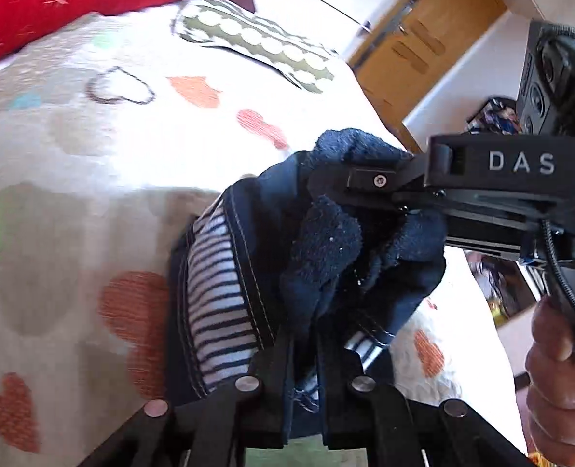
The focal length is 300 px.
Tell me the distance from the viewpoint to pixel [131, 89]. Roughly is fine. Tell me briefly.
Estimated at 32 cm.
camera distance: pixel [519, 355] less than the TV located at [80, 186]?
There isn't a TV in this view.
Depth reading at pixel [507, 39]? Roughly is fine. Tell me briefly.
Approximately 183 cm.
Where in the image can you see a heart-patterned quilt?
[69, 174]
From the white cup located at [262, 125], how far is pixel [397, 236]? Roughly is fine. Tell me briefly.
This image doesn't seem to have a white cup in it.
